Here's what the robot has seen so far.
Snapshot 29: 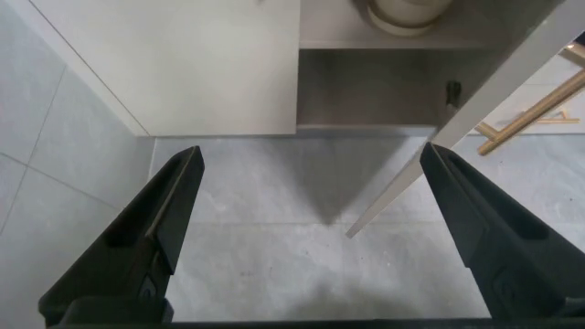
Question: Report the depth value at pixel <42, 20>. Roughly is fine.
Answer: 454 millimetres

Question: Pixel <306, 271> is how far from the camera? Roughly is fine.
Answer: 765 millimetres

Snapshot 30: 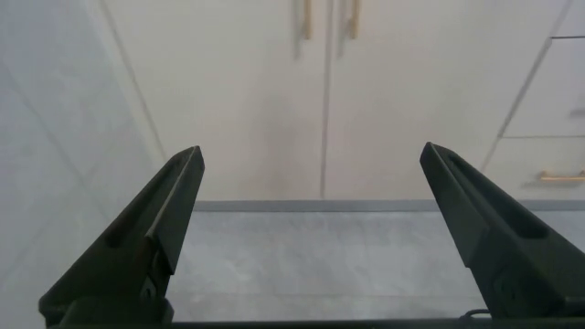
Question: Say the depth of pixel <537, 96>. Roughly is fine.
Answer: 596 millimetres

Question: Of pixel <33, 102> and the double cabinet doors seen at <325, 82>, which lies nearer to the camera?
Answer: pixel <33, 102>

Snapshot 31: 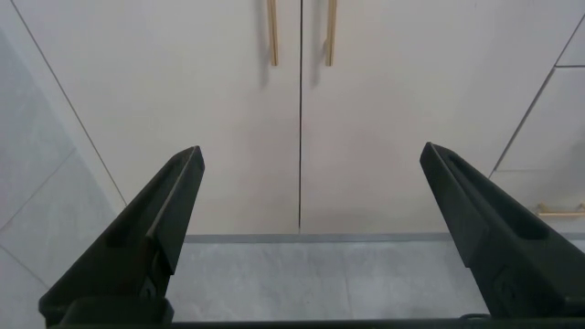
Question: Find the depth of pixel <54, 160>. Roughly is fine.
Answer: 510 millimetres

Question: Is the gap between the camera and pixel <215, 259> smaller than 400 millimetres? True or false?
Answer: false

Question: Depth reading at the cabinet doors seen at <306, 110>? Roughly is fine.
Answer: 493 millimetres

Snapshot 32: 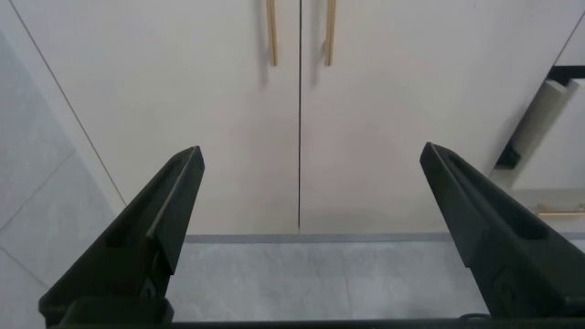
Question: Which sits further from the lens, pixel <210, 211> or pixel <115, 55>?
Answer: pixel <210, 211>

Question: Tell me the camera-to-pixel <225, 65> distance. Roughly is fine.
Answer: 443 millimetres

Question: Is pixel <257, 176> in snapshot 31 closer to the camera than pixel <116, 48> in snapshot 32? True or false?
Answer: false

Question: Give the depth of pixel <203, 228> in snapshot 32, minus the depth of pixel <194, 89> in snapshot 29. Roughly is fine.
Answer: 97 millimetres

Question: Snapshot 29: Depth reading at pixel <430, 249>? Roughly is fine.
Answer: 790 millimetres

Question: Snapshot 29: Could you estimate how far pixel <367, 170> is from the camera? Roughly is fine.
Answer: 867 millimetres

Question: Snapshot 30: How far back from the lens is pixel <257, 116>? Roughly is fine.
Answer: 638 millimetres

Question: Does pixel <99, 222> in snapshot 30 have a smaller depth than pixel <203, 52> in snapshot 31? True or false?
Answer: false

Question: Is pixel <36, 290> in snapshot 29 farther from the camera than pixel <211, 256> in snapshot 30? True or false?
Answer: false

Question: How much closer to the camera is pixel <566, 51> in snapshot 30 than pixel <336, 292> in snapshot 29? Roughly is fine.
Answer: 207 millimetres

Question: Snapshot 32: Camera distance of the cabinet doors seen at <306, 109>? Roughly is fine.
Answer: 491 millimetres

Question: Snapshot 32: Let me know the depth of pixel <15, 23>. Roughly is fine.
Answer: 405 millimetres

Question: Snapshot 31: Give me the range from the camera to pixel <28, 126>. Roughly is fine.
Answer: 462 millimetres

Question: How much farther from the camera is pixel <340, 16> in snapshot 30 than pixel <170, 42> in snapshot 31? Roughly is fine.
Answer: 83 millimetres

